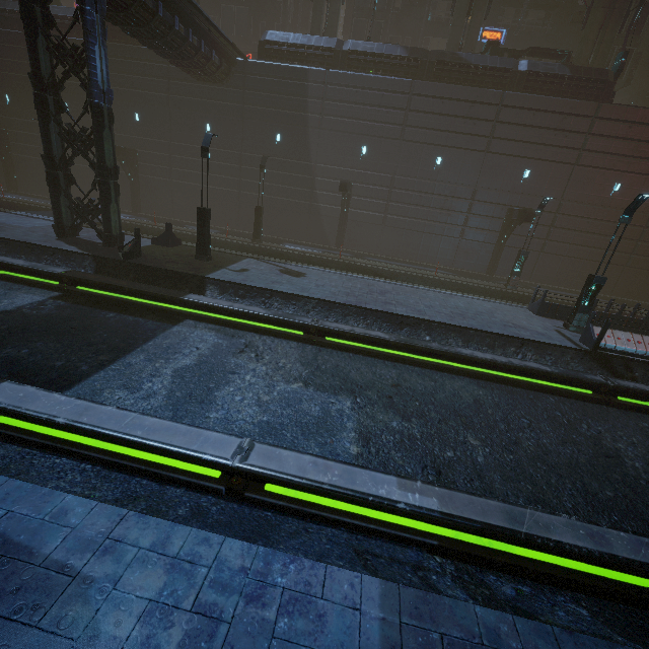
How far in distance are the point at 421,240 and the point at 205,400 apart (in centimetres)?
2240

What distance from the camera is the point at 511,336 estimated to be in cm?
1248

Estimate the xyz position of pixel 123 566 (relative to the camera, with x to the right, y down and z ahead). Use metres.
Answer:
(-2.14, 2.57, 3.45)

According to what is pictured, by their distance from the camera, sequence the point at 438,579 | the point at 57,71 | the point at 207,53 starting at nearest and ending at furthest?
the point at 438,579 → the point at 207,53 → the point at 57,71

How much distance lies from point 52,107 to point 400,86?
66.1 feet

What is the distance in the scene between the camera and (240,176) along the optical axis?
26.4 m

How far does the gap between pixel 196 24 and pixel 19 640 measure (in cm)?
2525

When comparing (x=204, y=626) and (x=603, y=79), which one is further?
(x=603, y=79)

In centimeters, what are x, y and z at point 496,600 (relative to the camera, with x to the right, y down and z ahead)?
(234, 376, 441)

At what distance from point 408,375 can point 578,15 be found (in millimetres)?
37640

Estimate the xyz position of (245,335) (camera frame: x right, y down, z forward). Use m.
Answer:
(-2.80, 0.38, 11.56)

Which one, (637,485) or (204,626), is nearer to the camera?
(204,626)

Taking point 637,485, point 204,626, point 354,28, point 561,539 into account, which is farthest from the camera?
point 354,28

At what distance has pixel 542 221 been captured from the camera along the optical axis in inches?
934

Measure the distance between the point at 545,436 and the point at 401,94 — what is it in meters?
23.6

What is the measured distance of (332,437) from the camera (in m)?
7.35

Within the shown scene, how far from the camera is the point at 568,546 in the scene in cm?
487

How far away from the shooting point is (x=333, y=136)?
2419 centimetres

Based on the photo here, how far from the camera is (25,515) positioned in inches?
149

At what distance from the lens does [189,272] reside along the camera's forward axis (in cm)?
1388

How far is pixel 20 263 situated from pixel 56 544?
13.9m

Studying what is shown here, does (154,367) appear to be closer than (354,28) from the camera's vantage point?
Yes

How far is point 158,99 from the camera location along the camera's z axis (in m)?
25.0
